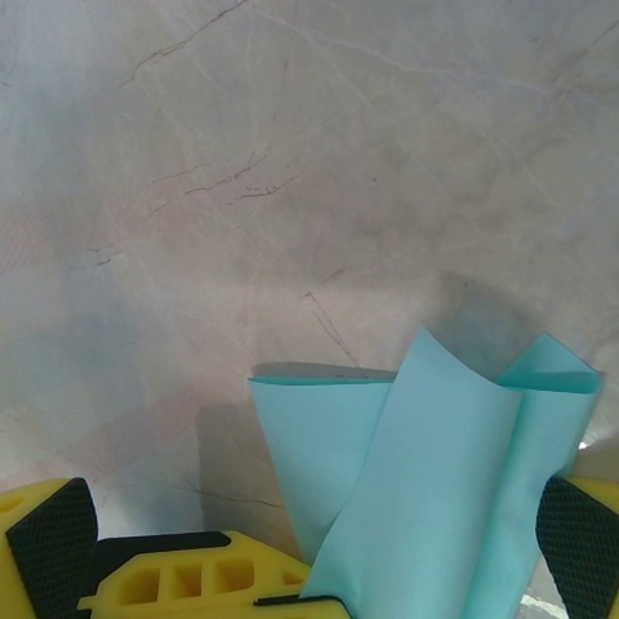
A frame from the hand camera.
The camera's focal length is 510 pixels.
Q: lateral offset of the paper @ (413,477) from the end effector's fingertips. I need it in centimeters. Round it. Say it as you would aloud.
Two centimetres to the right.

